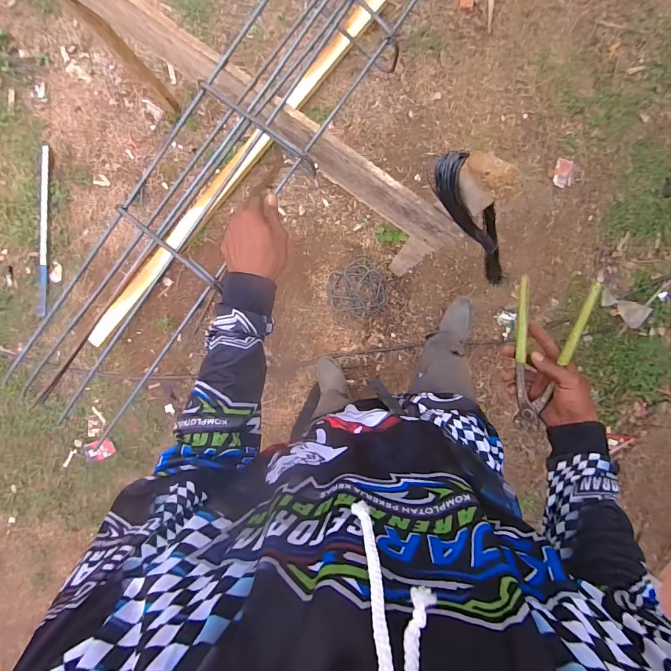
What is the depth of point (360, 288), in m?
1.368
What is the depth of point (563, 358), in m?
0.519
